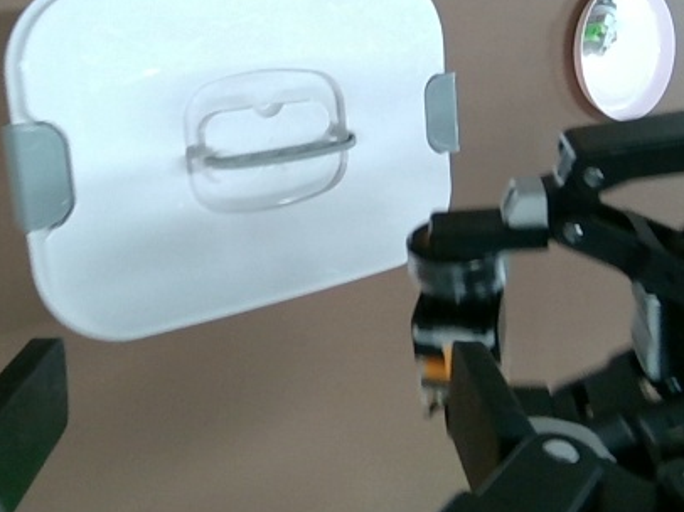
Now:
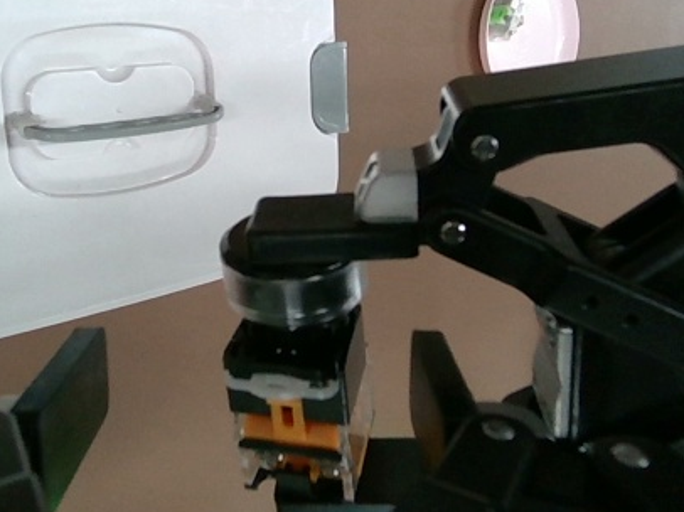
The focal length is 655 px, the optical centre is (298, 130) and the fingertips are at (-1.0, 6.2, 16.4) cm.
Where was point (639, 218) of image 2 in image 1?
out of view
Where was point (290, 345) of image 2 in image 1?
[457, 314]
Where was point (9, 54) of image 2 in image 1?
[189, 100]
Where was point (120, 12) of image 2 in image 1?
[270, 60]
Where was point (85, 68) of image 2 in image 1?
[244, 107]
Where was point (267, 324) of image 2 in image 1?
[440, 297]
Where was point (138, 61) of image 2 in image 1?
[285, 99]
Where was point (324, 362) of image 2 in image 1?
[482, 325]
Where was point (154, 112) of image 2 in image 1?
[298, 140]
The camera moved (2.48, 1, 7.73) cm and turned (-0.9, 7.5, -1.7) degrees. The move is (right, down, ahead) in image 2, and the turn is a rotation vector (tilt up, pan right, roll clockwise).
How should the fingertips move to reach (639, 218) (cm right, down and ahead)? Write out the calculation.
Same point in image 1: out of view, so can't triangulate
Depth ≈ 15.2 cm
Right of the camera = (x - centre x) * depth / focal length = (639 - 298) * 15.2 / 655 = 7.9 cm
Down from the camera = (y - centre y) * depth / focal length = (218 - 130) * 15.2 / 655 = 2.0 cm
Offset = (right, down, depth) - fingertips = (7.9, 2.0, 15.2) - (-1.0, 6.2, 16.4) = (8.9, -4.2, -1.2) cm
Would the fingertips close on that exact spot? no
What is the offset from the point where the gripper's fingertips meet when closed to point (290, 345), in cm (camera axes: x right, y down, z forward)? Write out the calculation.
Same point in image 1: (457, 314)
Lens distortion: small
Corrected for the turn = (457, 314) rotated by (0.9, -7.5, 1.7) degrees = (363, 302)
Disparity in x = 363 - 290 = 73 px
Pixels from centre = 363 - 298 = 65 px
Depth = (focal length * move right - pixels from centre * move ahead) / disparity = (655 * 2.48 - 65 * 7.73) / 73 = (1624.4 - 502.45) / 73 = 1121.95 / 73 = 15.4 cm
Right of the camera = (x - centre x) * depth / focal length = (290 - 298) * 15.4 / 655 = -0.2 cm
Down from the camera = (y - centre y) * depth / focal length = (345 - 130) * 15.4 / 655 = 5.1 cm
Offset = (right, down, depth) - fingertips = (-0.2, 5.1, 15.4) - (-1.0, 6.2, 16.4) = (0.8, -1.1, -1.0) cm
Would the fingertips close on that exact spot? maybe
